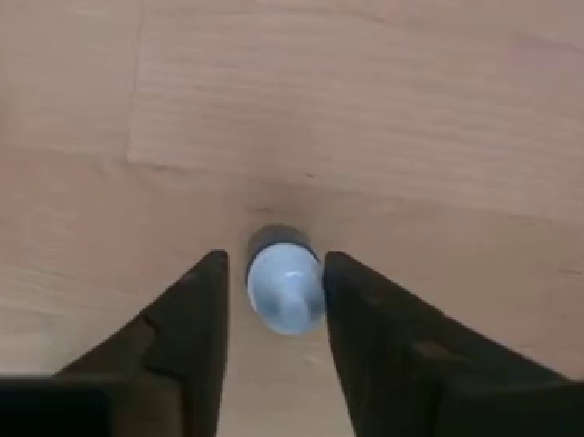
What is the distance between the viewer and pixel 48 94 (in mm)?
132

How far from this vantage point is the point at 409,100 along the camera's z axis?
141 mm

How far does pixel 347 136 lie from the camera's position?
5.54 inches

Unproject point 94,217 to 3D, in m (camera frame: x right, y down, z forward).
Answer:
(-0.056, 0.000, 0.138)

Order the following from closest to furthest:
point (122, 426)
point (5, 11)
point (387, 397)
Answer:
1. point (122, 426)
2. point (387, 397)
3. point (5, 11)

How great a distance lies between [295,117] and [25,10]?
0.080 m

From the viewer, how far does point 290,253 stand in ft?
0.366

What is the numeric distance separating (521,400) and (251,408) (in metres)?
0.114

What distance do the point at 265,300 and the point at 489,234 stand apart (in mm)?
74

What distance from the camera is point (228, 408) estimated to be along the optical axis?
14.9cm

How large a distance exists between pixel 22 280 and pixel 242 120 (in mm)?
79

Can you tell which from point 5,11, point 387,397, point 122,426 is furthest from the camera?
point 5,11

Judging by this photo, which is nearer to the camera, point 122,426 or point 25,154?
point 122,426

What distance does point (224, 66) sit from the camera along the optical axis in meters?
0.136

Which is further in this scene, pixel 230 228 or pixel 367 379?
pixel 230 228

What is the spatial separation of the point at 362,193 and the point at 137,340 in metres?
0.090

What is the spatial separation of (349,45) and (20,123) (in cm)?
9.4

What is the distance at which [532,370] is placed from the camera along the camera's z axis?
0.065 metres

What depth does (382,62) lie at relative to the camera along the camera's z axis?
13.9 centimetres

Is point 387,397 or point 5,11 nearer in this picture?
point 387,397

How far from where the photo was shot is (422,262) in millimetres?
147

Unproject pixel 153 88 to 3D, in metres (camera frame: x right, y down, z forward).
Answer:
(-0.039, -0.036, 0.135)

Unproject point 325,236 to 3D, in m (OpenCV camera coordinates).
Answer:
(0.009, 0.005, 0.144)
